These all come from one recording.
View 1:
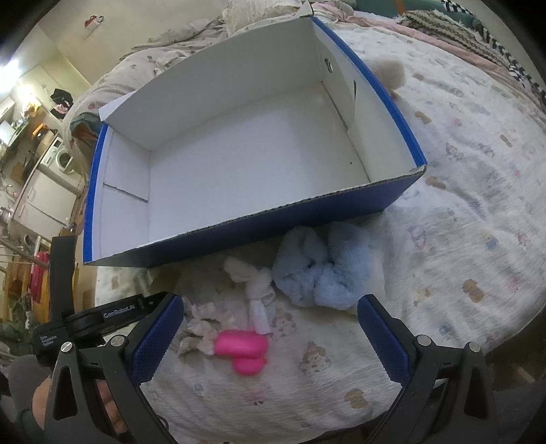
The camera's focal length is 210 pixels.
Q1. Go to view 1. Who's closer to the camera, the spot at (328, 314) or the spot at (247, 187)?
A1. In the depth comparison of the spot at (328, 314) and the spot at (247, 187), the closer one is the spot at (328, 314).

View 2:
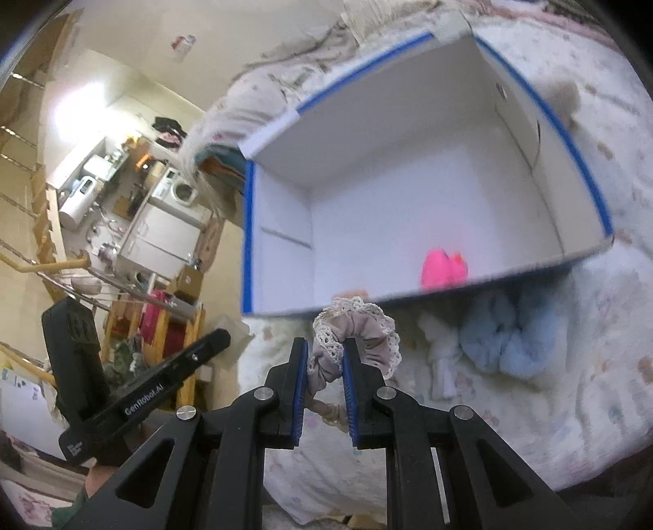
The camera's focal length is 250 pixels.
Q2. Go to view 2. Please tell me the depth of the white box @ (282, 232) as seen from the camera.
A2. Along the camera's viewing axis, the white box @ (282, 232) is 33.6 cm out.

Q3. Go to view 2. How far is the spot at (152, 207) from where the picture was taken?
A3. From where the picture was taken, the spot at (152, 207) is about 222.4 cm away.

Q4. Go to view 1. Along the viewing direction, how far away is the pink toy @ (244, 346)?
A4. The camera depth at the pink toy @ (244, 346) is 16.0 cm.

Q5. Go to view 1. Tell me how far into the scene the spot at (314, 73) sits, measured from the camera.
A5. The distance from the camera to the spot at (314, 73) is 23.3 cm.

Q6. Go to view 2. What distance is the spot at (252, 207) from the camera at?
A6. The distance from the camera to the spot at (252, 207) is 30.2 cm.

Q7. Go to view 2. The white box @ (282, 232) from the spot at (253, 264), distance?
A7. The white box @ (282, 232) and the spot at (253, 264) are 7.3 cm apart.

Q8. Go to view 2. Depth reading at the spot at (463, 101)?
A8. The distance between the lens and the spot at (463, 101) is 20.8 cm.

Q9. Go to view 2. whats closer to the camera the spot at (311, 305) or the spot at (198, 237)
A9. Between the spot at (198, 237) and the spot at (311, 305), the nearer to the camera turns out to be the spot at (311, 305).

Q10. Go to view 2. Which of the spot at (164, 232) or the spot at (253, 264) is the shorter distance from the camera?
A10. Between the spot at (164, 232) and the spot at (253, 264), the one that comes first in depth is the spot at (253, 264).

